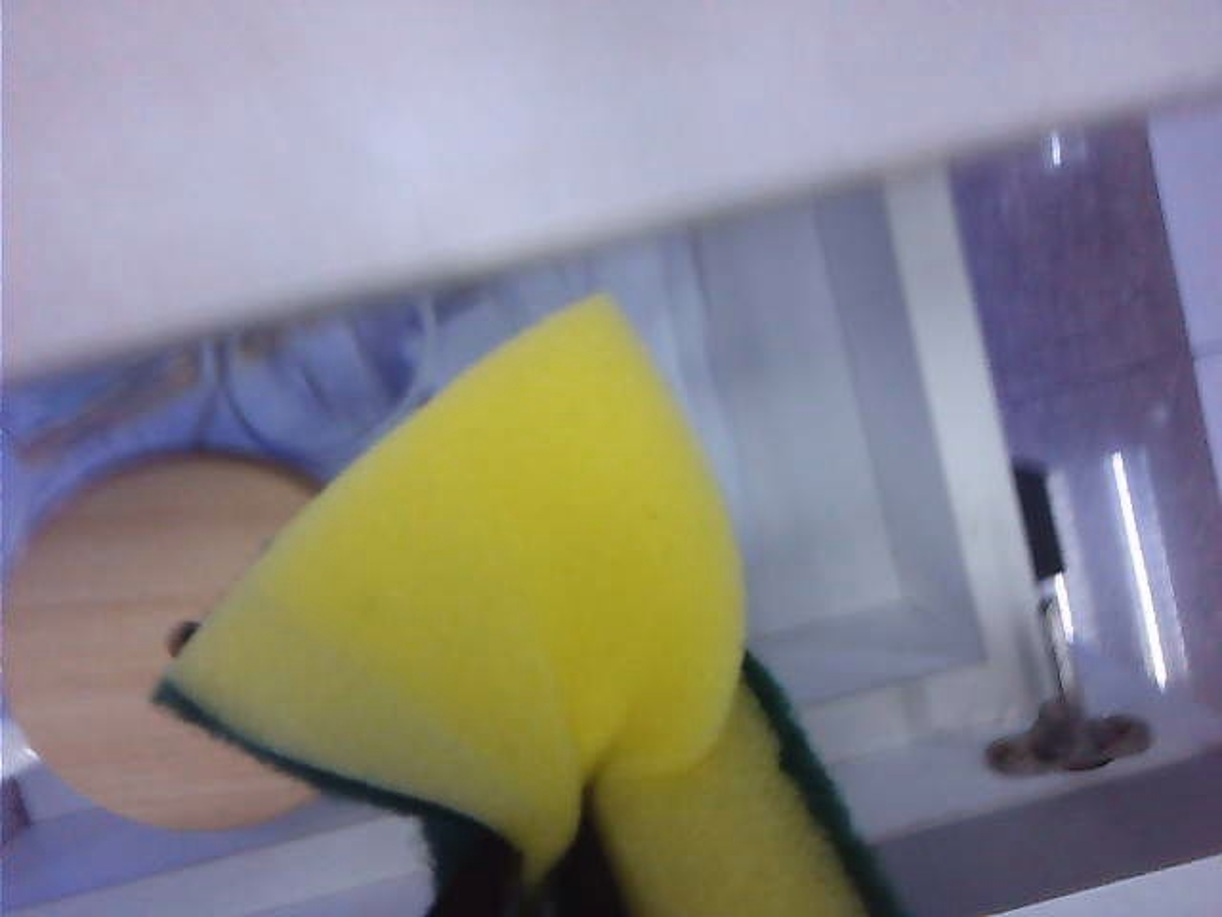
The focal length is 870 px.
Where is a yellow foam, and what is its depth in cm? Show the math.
Location: (493, 621)
Edge pixels: (363, 459), (619, 772)
Size in pixels = sqrt((619 - 363)^2 + (772 - 459)^2) = 404 px
Real size ≈ 4.7 cm
Distance = focal length * real size / size in pixels = 870 * 4.7 / 404 = 10.1 cm
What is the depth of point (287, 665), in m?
0.091
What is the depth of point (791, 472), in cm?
31.4
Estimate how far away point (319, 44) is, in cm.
14.1
